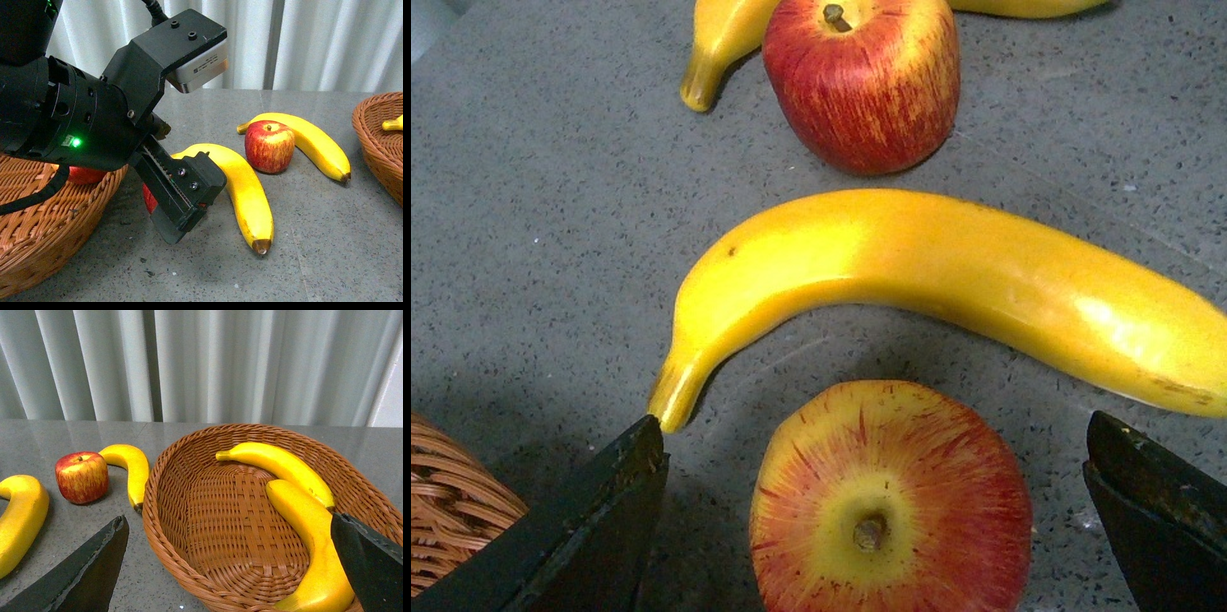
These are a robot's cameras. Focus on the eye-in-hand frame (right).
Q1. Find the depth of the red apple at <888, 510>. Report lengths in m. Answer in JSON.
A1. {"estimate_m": 0.104}

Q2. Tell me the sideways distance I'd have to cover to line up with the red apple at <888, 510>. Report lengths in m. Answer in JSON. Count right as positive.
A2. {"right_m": 0.005}

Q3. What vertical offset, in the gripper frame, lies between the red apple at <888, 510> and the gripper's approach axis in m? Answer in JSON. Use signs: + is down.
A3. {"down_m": 0.018}

